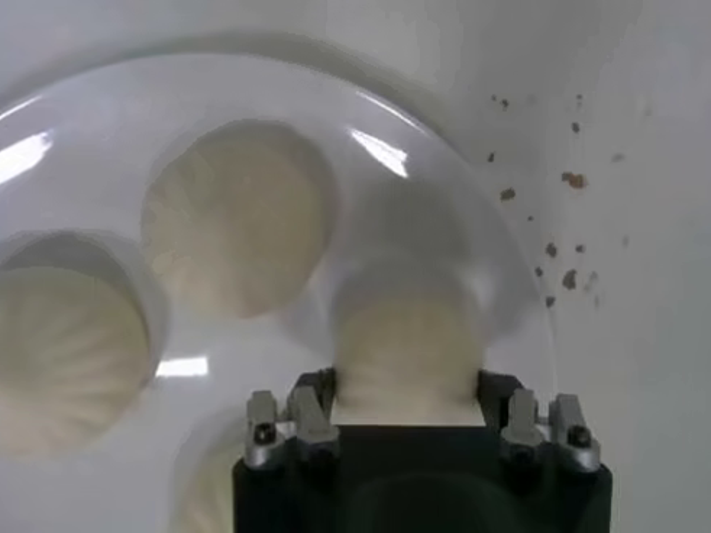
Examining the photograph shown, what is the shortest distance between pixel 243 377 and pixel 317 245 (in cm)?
7.5

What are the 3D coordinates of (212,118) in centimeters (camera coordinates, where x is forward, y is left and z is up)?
(21.8, 6.4, 6.7)

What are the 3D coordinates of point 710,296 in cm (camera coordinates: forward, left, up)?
(27.1, -21.4, -1.8)

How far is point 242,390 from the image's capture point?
23.7cm

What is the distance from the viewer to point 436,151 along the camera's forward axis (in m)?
0.227

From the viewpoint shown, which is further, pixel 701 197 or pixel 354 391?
pixel 701 197

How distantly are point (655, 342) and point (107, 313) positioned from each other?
29.0 centimetres

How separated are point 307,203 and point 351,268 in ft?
0.135

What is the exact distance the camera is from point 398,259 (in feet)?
0.789

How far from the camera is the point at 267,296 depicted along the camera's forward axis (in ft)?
0.691

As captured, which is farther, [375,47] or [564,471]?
[375,47]

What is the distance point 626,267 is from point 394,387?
154 millimetres

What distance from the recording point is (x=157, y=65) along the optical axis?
207 millimetres

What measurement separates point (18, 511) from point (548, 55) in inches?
13.69

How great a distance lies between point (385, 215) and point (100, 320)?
0.446ft

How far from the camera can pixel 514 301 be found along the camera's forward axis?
237mm

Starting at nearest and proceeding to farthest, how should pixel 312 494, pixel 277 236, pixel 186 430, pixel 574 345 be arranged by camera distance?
pixel 312 494 → pixel 277 236 → pixel 186 430 → pixel 574 345

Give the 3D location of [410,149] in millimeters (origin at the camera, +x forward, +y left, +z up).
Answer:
(228, -27, 56)

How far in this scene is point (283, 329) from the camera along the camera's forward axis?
0.239 metres

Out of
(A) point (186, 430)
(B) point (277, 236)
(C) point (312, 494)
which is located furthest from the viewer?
(A) point (186, 430)

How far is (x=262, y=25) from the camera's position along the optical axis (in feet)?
0.781

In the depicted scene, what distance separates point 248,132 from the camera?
0.220 meters

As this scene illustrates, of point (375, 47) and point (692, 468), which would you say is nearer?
point (375, 47)
